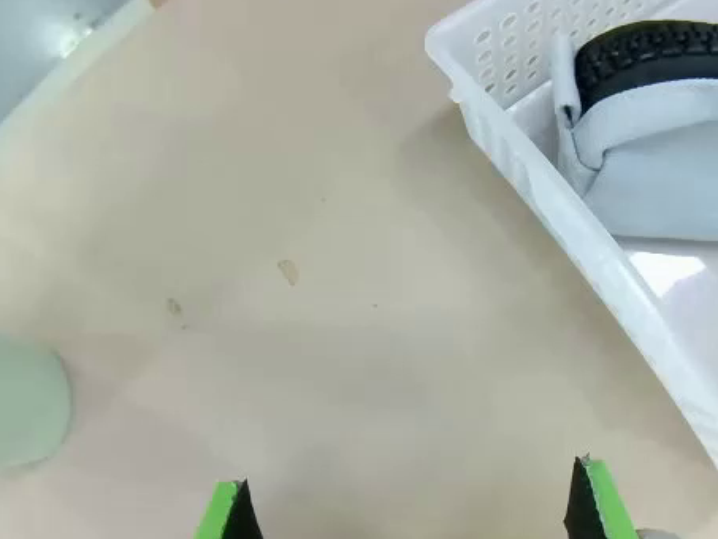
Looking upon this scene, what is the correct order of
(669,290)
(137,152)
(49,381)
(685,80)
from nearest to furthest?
(685,80) < (669,290) < (49,381) < (137,152)

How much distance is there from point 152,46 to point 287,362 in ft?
0.673

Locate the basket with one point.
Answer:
(603, 265)

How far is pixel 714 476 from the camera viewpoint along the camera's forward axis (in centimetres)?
20.7

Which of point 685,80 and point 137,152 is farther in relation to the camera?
point 137,152

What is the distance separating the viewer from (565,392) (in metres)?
0.229

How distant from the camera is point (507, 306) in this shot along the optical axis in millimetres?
241

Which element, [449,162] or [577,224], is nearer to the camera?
[577,224]

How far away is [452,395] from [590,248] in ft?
0.303

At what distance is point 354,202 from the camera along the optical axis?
26.4cm

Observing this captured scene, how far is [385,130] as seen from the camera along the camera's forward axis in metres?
0.268

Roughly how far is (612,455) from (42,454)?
0.921 feet

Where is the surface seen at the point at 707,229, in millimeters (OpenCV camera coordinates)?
(147, -21, 213)

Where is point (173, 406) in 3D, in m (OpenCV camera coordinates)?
(-0.090, 0.065, 0.261)

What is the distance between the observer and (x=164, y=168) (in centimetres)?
28.9

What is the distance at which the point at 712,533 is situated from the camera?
0.201 metres

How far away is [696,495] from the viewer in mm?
207

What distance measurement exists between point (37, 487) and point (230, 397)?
5.31 inches
